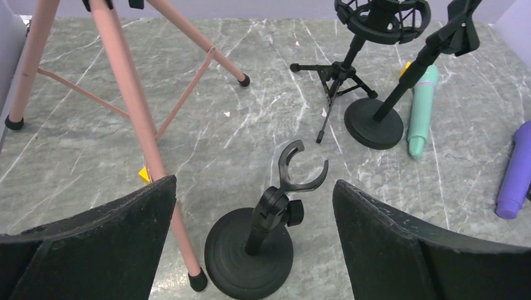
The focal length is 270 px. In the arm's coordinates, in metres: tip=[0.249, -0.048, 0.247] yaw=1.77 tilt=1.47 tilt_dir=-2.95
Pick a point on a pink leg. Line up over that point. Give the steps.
Pink leg: pixel (151, 150)
Where the gripper would land: (233, 261)
Error right in the image ≈ -0.083 m
Error up in the image ≈ 0.062 m
Image right, in the arm's axes = (cos(yaw), sin(yaw)) = (cos(1.77), sin(1.77)) = (-0.198, 0.980)
Image up, in the arm's axes = (-sin(yaw), cos(yaw)) = (-0.980, -0.198)
Move = error right · image right + error up · image up = -0.083 · (-0.198, 0.980) + 0.062 · (-0.980, -0.198) = (-0.044, -0.094) m
Goal = tip + move = (0.249, -0.048) + (-0.044, -0.094) = (0.205, -0.142) m
Distance to move = √((-0.044)² + (-0.094)²) = 0.104 m
Lined up before moving (within 0.02 m)? 0.104 ≥ 0.02, so no
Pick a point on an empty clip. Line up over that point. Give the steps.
Empty clip: pixel (263, 232)
Where the gripper would land: (233, 261)
Error right in the image ≈ 0.025 m
Error up in the image ≈ 0.012 m
Image right, in the arm's axes = (cos(yaw), sin(yaw)) = (cos(1.77), sin(1.77)) = (-0.198, 0.980)
Image up, in the arm's axes = (-sin(yaw), cos(yaw)) = (-0.980, -0.198)
Move = error right · image right + error up · image up = 0.025 · (-0.198, 0.980) + 0.012 · (-0.980, -0.198) = (-0.017, 0.022) m
Goal = tip + move = (0.249, -0.048) + (-0.017, 0.022) = (0.232, -0.026) m
Distance to move = √((-0.017)² + 0.022²) = 0.028 m
Lined up before moving (within 0.02 m)? 0.028 ≥ 0.02, so no
